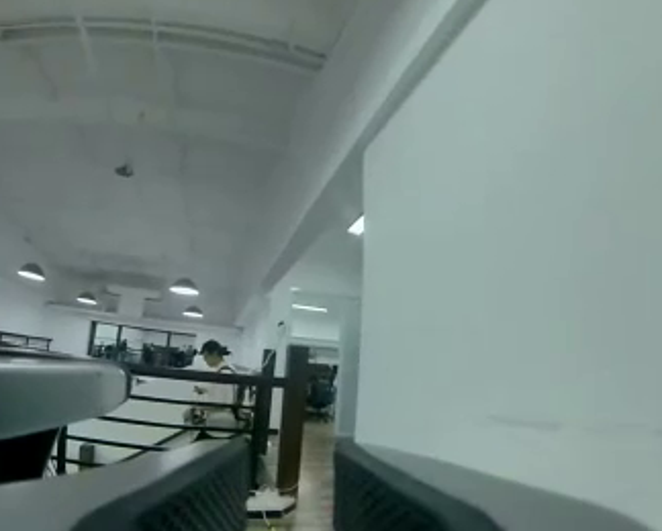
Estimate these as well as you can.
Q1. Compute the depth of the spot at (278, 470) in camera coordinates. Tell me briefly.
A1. About 2.03 metres.

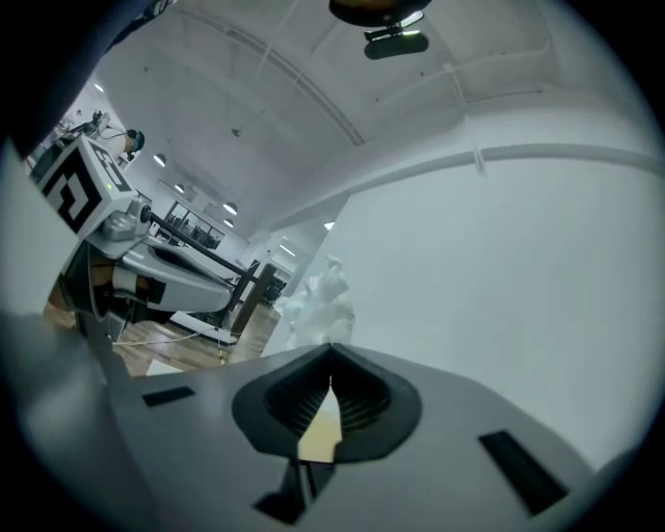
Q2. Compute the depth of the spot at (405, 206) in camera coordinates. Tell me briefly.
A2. About 0.78 metres.

